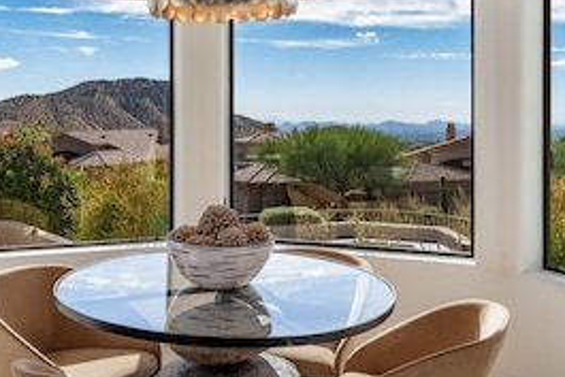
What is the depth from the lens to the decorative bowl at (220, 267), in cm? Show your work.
Opposite edges: (168, 252), (272, 251)
Actual size parallel to the image plane ≈ 35.2 cm
Apparent size = √((272 − 168)² + (252 − 251)²) = 104 px
Focal length ≈ 730 px
Distance from the camera = focal length × actual size ÷ apparent size = 730 × 35.2 ÷ 104 = 247.1 cm
